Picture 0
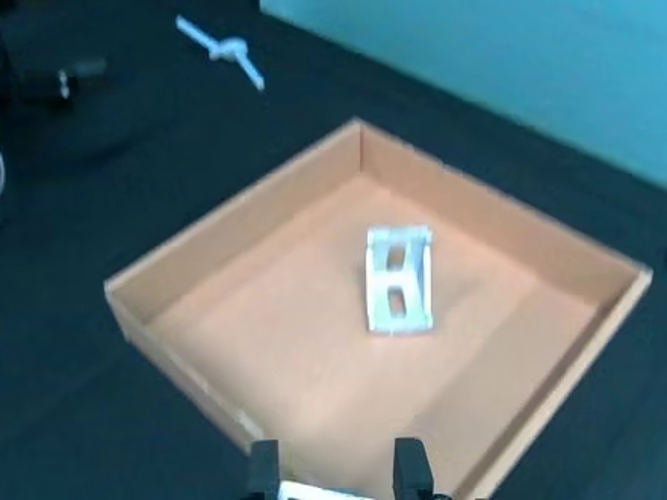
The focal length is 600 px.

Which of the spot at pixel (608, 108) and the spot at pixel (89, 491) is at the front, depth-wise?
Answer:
The spot at pixel (89, 491).
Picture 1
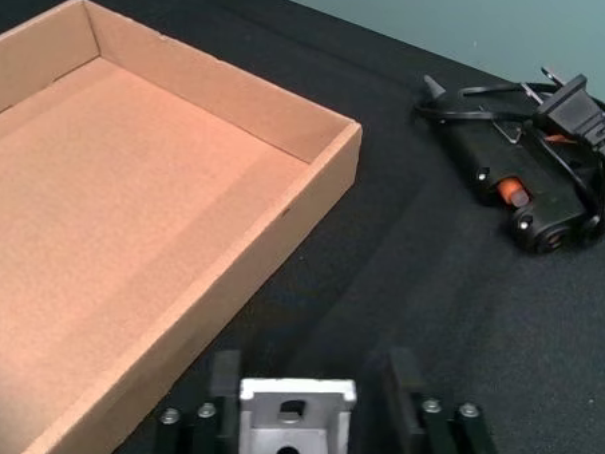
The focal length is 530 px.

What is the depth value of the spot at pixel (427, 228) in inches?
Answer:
About 10.1 inches.
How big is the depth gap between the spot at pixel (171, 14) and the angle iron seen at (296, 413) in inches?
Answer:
About 8.2 inches.
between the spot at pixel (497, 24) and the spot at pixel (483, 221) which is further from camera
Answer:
The spot at pixel (497, 24).
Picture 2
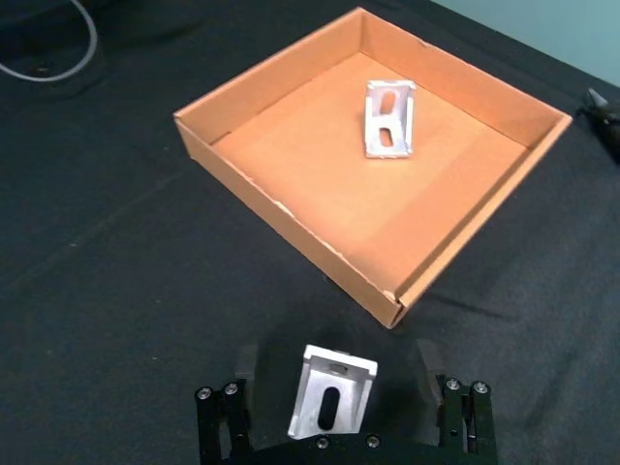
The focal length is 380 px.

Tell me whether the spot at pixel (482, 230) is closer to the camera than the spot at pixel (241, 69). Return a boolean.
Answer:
True
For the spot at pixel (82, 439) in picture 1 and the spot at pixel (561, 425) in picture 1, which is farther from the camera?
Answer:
The spot at pixel (561, 425) in picture 1.
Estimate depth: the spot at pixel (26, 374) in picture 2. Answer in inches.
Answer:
About 8.4 inches.
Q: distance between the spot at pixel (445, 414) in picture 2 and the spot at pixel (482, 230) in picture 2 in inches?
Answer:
About 6.8 inches.
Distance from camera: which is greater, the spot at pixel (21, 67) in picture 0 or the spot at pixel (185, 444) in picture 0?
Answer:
The spot at pixel (21, 67) in picture 0.
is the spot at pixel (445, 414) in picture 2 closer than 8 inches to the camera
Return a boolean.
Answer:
True
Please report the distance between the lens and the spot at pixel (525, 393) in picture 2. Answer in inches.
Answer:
About 8.4 inches.
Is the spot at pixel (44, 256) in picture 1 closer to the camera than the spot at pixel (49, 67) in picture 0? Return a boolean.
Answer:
True
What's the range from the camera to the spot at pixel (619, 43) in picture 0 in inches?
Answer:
About 27.1 inches.
